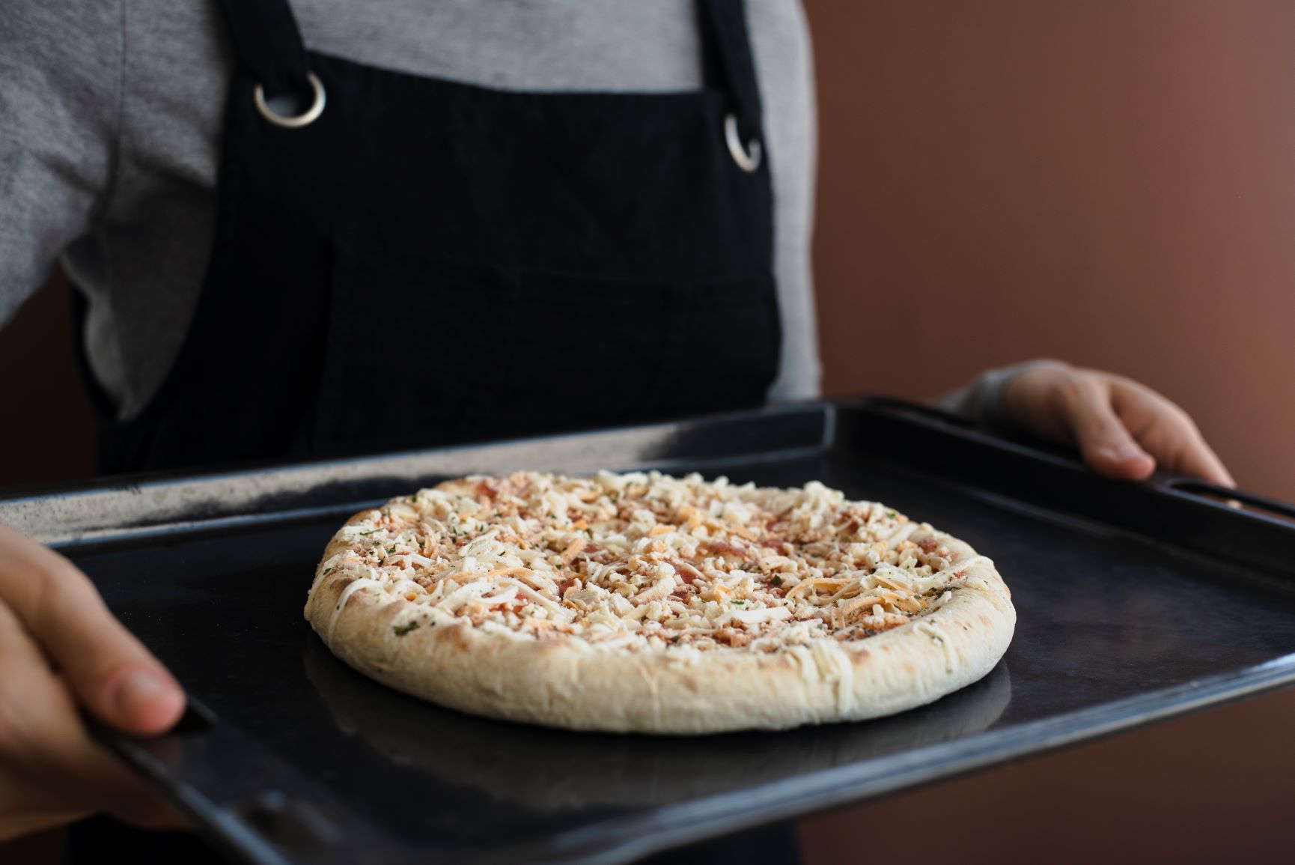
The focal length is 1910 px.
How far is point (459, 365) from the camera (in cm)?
96.0
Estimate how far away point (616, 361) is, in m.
1.004
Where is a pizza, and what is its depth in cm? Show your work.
Pixel: (658, 601)
Edges: (311, 591), (1010, 616)
Apparent span = sqrt((1010 - 311)^2 + (616 - 591)^2) = 699 px
Actual span: about 26.0 cm
Distance = focal length * actual span / apparent span = 1910 * 26.0 / 699 = 71.0 cm
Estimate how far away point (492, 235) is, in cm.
95.9
